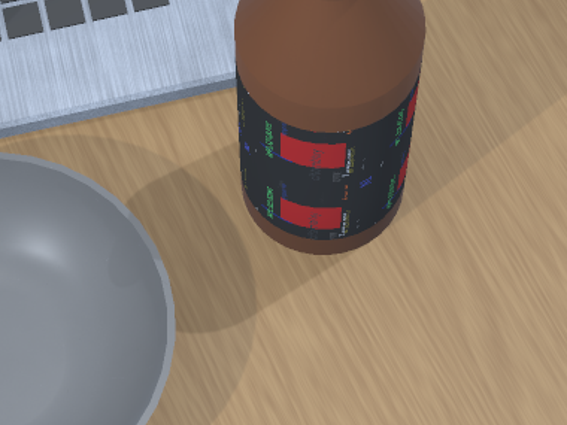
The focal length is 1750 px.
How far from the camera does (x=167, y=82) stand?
75.6cm

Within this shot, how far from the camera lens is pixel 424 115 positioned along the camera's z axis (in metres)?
0.763

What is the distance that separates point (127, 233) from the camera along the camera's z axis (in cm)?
70.3

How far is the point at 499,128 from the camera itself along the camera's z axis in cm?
76.0

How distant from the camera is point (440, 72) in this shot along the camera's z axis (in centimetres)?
77.2

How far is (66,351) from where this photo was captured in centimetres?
71.0

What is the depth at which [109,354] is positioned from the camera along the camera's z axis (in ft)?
2.312
